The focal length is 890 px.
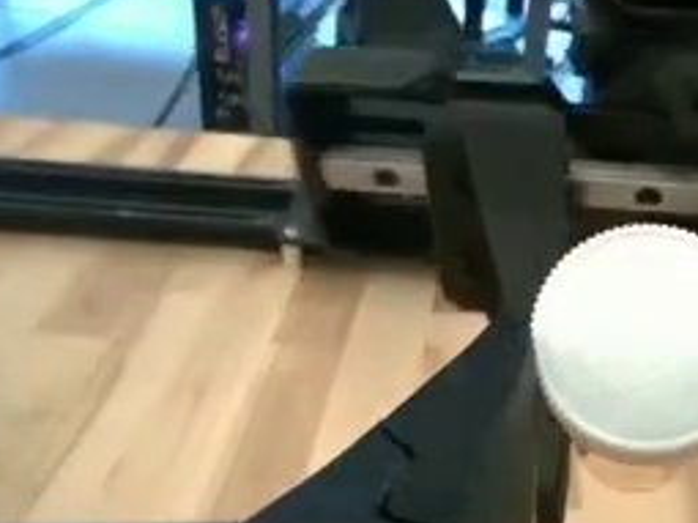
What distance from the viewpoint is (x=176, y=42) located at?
11.498 feet

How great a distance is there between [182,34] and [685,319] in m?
3.68

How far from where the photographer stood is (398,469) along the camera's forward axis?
0.228ft

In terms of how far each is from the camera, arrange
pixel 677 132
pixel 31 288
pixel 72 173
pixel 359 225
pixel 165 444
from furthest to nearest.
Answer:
pixel 72 173 > pixel 31 288 > pixel 165 444 > pixel 359 225 > pixel 677 132

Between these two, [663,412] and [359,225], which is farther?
[359,225]

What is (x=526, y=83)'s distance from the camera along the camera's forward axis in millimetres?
186

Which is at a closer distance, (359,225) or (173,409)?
(359,225)

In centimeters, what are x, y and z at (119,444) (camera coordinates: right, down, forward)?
(-10.6, 8.8, 47.2)

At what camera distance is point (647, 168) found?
0.614ft

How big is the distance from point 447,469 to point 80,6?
4.11 meters

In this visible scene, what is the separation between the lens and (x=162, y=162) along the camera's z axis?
2.459 ft

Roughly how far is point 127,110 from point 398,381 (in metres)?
2.59

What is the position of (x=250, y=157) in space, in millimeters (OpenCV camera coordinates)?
(-76, -87, 764)

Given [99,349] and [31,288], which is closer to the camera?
[99,349]

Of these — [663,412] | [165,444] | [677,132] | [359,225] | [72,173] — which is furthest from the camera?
[72,173]

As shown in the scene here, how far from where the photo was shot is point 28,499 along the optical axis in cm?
44.3

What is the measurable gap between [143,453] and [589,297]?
1.303 ft

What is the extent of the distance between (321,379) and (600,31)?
34.8 cm

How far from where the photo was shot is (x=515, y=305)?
0.17 metres

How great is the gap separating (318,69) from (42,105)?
295.0cm

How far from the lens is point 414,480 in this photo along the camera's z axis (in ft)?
0.22

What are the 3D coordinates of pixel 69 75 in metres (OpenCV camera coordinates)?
(-0.902, -0.628, 3.197)

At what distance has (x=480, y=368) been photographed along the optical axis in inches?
3.51
